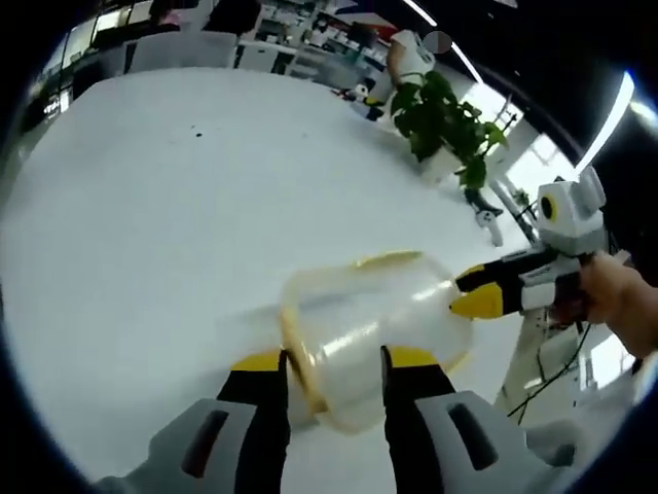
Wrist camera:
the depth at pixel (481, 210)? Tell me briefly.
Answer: Maybe 64.3 cm.
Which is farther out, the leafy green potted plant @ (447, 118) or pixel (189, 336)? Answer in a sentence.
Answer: The leafy green potted plant @ (447, 118) is farther.
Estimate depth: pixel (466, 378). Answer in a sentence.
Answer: It's roughly 22.8 cm from the lens.
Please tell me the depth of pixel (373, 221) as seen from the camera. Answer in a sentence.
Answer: It's 32.8 cm away.
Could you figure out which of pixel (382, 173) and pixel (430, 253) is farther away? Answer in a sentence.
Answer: Pixel (382, 173), it's more distant.
